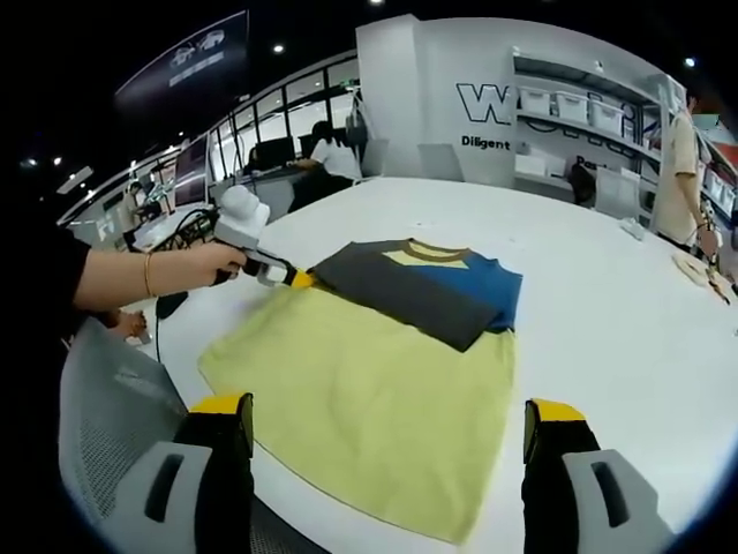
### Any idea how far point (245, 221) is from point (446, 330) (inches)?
Around 11 in.

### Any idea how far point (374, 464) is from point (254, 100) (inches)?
Around 218 in.

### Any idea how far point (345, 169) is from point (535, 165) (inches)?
Around 64 in.

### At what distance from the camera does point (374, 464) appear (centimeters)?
Roughly 17 cm.

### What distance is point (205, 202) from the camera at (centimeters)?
Maybe 55 cm.

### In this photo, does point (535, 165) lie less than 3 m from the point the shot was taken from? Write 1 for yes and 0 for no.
1

